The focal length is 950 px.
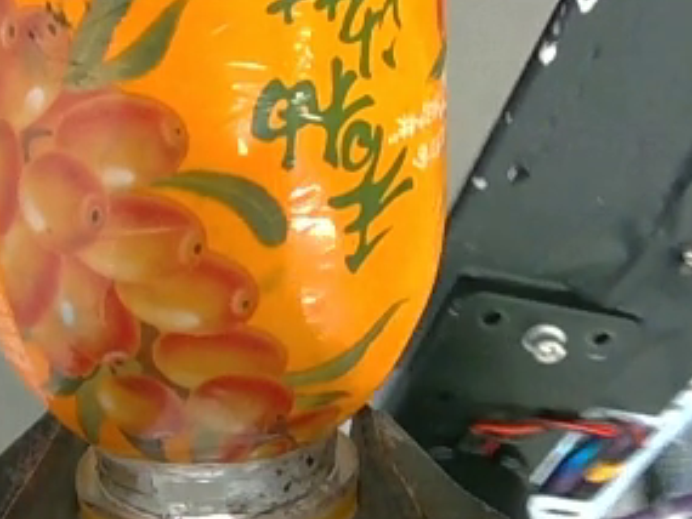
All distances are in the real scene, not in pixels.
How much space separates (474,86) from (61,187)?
0.192 m

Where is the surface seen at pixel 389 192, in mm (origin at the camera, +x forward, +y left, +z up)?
(111, -5, 8)

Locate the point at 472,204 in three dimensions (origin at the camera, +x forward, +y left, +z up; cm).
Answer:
(30.3, -3.8, 1.7)

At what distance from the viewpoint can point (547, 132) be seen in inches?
11.32

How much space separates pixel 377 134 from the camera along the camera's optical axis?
10.7 centimetres

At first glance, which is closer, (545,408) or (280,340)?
(280,340)

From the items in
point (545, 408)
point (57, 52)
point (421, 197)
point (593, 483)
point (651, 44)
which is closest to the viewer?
point (57, 52)

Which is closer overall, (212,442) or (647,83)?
(212,442)

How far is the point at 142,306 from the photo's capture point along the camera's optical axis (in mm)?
104

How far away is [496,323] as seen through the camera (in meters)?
0.330

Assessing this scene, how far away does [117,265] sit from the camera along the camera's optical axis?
0.102 m

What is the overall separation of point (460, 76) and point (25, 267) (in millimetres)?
187

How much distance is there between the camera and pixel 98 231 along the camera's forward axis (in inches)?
3.97

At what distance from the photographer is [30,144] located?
3.94 inches

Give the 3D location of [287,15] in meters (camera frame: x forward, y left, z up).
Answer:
(0.097, 0.006, 0.024)

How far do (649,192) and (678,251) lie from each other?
2.6 centimetres

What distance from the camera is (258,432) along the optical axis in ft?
0.372

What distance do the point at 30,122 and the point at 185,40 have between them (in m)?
0.020

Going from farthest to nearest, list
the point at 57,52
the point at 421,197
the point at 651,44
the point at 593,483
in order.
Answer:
the point at 593,483 → the point at 651,44 → the point at 421,197 → the point at 57,52

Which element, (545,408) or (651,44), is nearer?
(651,44)

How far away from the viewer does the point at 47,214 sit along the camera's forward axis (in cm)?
10.2

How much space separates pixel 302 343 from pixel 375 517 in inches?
1.05
